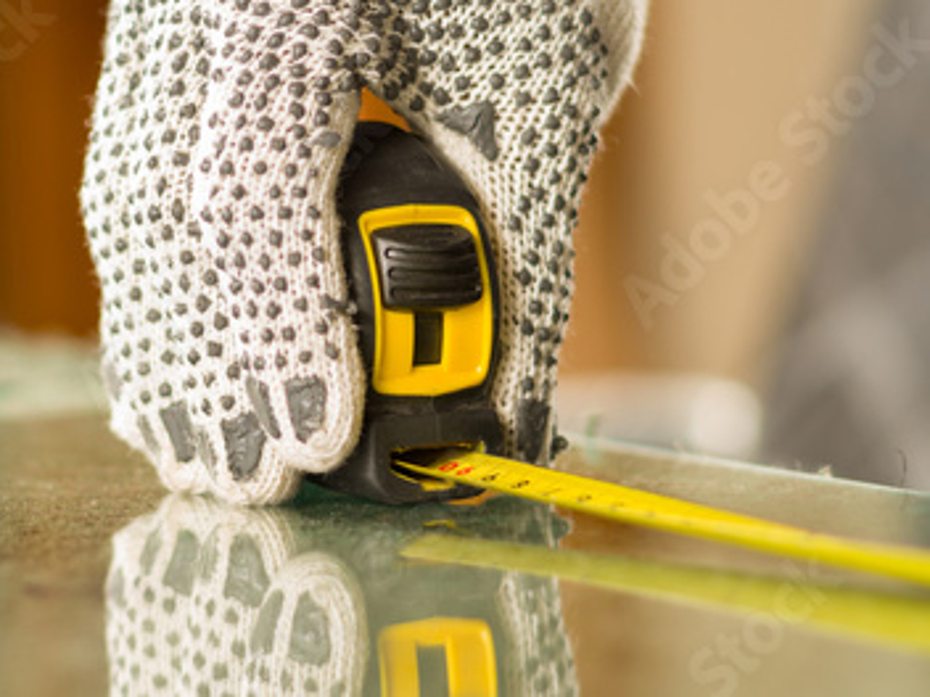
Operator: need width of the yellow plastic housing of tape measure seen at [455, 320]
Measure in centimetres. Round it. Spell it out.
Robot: Two centimetres.
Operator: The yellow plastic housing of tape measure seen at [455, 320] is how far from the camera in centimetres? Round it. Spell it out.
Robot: Forty-one centimetres.
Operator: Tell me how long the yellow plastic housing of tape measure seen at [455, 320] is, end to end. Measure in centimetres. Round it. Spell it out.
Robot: Three centimetres.
